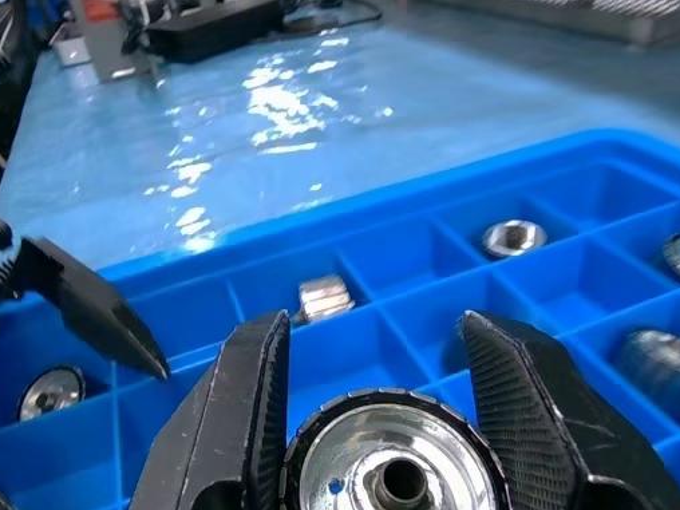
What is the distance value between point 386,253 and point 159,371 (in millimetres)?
121

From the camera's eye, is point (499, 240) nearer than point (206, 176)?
Yes

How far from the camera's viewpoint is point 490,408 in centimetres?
9.4

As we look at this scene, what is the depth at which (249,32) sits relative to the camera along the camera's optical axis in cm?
86.2

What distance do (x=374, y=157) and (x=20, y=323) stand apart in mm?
293

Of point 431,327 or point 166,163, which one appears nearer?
point 431,327

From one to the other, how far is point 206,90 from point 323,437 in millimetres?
652

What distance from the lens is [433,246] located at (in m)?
0.262

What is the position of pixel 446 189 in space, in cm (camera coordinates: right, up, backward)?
(5.1, 3.1, -25.5)

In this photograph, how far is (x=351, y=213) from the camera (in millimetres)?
241

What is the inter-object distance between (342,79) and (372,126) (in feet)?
0.554

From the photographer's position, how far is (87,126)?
600mm

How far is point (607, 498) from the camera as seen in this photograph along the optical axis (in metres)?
0.061

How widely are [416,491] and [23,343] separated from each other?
195mm

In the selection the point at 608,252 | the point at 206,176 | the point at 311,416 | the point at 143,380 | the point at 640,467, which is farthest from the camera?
the point at 206,176

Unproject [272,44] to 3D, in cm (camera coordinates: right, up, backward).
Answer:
(-10.6, 32.7, -82.6)

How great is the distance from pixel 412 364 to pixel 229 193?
25.4cm

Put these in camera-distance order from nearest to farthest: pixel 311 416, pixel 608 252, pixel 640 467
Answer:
pixel 640 467
pixel 311 416
pixel 608 252

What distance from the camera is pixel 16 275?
7.71 inches

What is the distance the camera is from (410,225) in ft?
0.834

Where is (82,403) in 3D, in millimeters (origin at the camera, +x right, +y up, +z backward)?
(-98, -56, -191)

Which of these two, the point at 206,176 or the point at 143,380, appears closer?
the point at 143,380

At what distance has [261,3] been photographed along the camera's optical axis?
0.872 m
